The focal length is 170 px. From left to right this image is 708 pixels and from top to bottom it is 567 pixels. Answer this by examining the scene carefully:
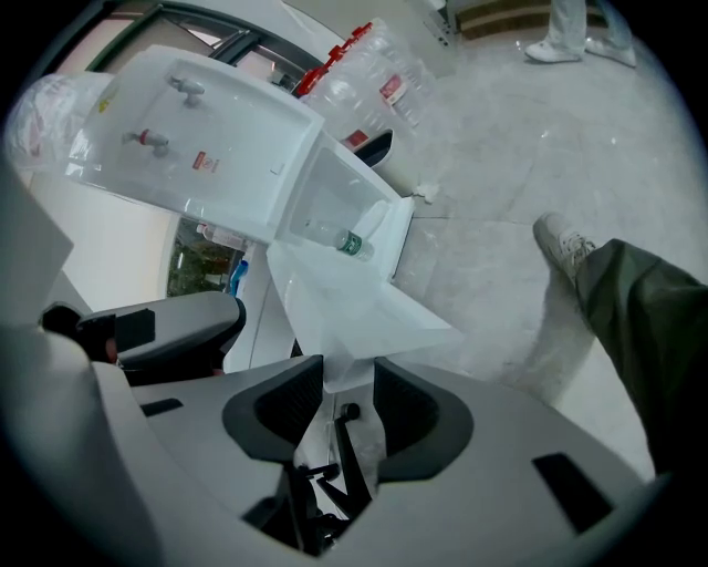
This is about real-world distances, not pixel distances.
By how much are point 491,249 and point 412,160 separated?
0.407 meters

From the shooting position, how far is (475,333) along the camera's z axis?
0.335 meters

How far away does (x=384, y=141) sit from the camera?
494 mm

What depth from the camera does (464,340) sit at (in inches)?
13.76

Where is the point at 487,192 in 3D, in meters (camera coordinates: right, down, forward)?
(0.385, -0.244, 0.364)

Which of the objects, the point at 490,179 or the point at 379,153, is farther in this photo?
the point at 379,153

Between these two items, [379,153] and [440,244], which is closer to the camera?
[440,244]

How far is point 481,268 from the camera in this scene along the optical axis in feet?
1.166

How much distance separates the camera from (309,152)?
27.7 cm

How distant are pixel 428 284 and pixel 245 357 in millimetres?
782

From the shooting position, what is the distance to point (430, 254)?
0.465 m

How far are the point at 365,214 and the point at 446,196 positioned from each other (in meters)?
0.270

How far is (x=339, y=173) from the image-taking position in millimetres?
411

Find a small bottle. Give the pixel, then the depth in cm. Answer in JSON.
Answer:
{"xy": [345, 240], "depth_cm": 45.5}

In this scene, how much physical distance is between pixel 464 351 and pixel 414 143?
817 mm

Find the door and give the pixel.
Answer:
(355, 306)

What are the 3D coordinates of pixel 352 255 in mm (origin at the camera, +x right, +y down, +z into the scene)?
(3, -68, 486)

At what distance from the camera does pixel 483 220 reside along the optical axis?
1.201ft

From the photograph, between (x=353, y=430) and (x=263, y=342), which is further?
(x=263, y=342)
